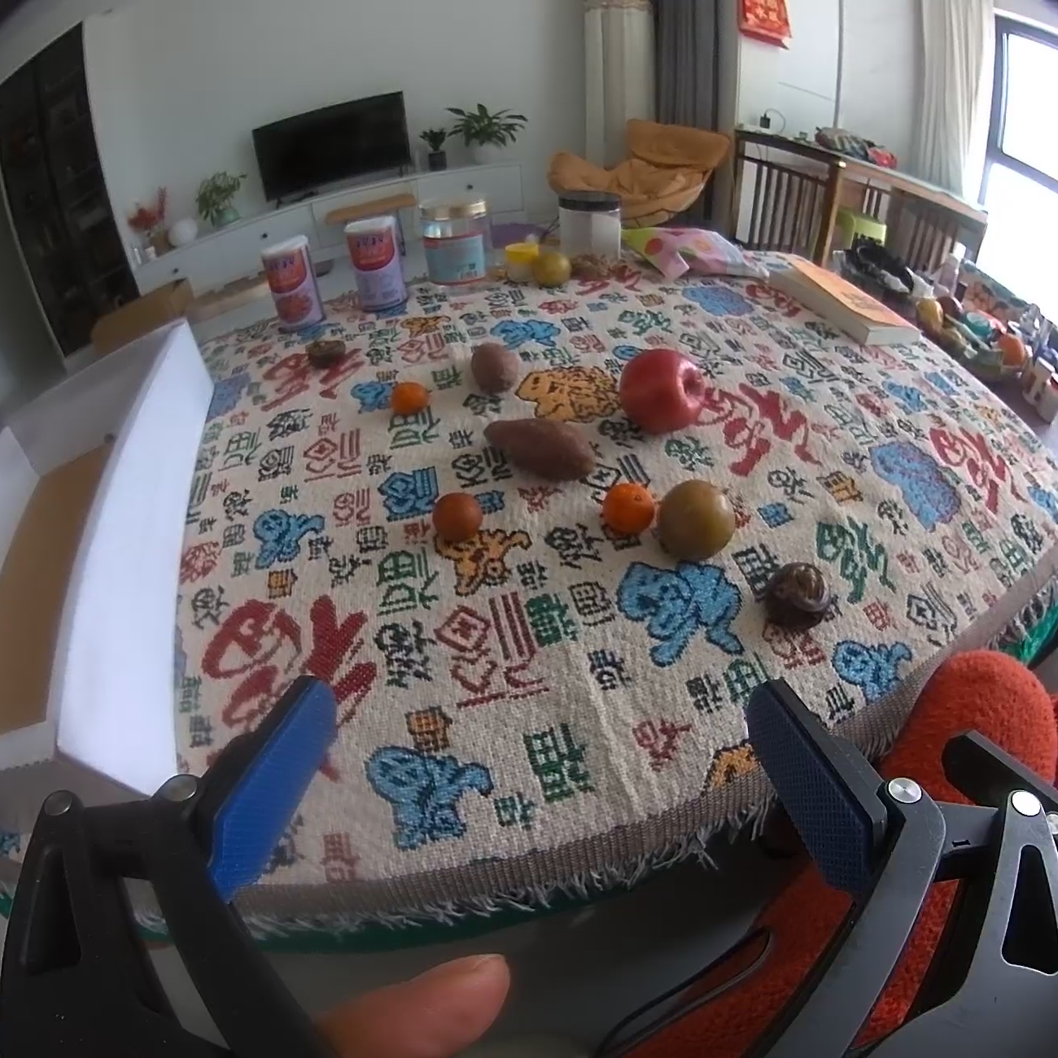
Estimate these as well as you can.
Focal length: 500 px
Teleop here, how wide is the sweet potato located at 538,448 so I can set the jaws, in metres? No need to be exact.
0.04 metres

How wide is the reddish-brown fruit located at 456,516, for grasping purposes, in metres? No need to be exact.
0.03 metres

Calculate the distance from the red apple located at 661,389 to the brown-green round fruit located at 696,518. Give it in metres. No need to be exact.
0.12 metres

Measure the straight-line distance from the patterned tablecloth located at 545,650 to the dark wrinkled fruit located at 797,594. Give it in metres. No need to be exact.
0.15 metres

